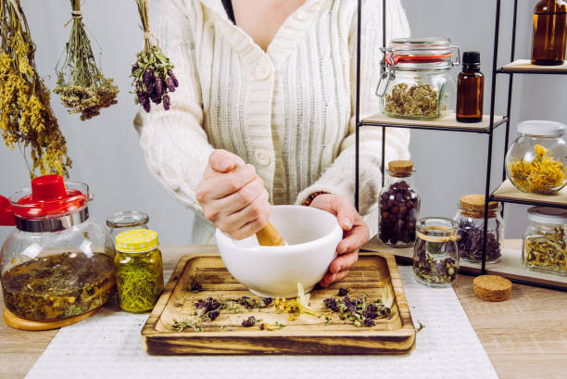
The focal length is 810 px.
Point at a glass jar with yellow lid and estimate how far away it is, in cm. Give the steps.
Location: (138, 270)
Opposite edges: (137, 229), (139, 312)
Size in the image = sqrt((139 - 137)**2 + (312 - 229)**2) = 83 px
Actual size ~ 10.3 cm
Depth = focal length * actual size / size in the image = 810 * 10.3 / 83 = 100.5 cm
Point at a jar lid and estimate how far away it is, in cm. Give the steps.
Location: (420, 51)
Opposite edges: (386, 54), (453, 50)
Size in the image = sqrt((453 - 386)**2 + (54 - 50)**2) = 67 px
Actual size ~ 8.9 cm
Depth = focal length * actual size / size in the image = 810 * 8.9 / 67 = 107.6 cm
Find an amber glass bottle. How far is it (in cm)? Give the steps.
Location: (470, 89)
Opposite edges: (469, 121), (472, 51)
Size in the image = sqrt((472 - 469)**2 + (121 - 51)**2) = 70 px
Actual size ~ 9.1 cm
Depth = focal length * actual size / size in the image = 810 * 9.1 / 70 = 105.3 cm
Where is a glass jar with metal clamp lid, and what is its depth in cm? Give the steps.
Location: (419, 78)
Opposite edges: (400, 118), (437, 38)
Size in the image = sqrt((437 - 400)**2 + (118 - 38)**2) = 88 px
Actual size ~ 11.8 cm
Depth = focal length * actual size / size in the image = 810 * 11.8 / 88 = 108.6 cm
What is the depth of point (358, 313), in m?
0.967
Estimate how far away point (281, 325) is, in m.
0.950
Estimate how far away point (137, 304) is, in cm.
101.2
